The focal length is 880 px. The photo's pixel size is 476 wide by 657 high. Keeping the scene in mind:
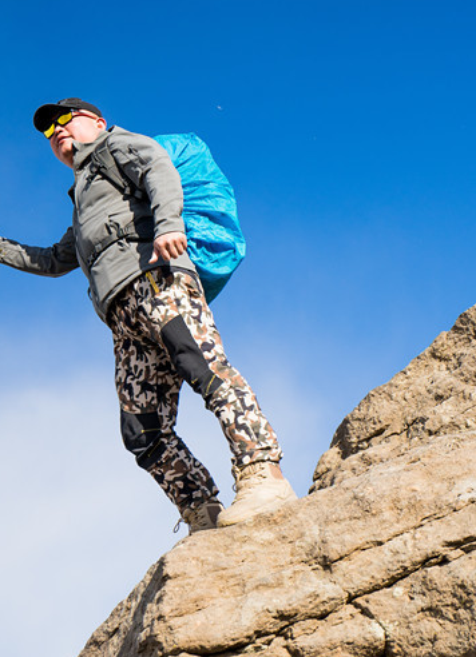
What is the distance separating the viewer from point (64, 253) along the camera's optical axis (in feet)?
24.0

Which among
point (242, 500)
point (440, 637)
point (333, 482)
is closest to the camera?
point (440, 637)

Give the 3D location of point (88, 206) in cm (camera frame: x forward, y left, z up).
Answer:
(650, 112, 92)

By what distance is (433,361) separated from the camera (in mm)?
6787

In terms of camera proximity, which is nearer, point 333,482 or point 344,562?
point 344,562

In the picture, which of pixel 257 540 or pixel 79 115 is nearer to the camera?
pixel 257 540

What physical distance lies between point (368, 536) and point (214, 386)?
1388 millimetres

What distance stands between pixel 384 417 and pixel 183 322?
182 cm

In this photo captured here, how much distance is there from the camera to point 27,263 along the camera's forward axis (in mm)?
7472

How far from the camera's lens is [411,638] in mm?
4669

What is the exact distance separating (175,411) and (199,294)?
99 cm

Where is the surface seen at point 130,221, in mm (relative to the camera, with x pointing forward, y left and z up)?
(6267, 777, 777)

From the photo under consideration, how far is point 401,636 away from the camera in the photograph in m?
4.69

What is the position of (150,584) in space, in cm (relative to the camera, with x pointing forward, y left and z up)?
(551, 54, -157)

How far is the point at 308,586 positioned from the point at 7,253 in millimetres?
4152

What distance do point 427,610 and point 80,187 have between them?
3.85m

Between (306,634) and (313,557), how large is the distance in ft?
1.30

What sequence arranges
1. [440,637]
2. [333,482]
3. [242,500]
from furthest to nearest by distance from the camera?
[333,482] > [242,500] > [440,637]

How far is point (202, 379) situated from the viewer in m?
5.70

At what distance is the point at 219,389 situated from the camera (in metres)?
5.68

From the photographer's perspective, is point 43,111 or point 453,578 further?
point 43,111

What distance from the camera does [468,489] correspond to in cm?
481

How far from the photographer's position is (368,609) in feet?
15.7
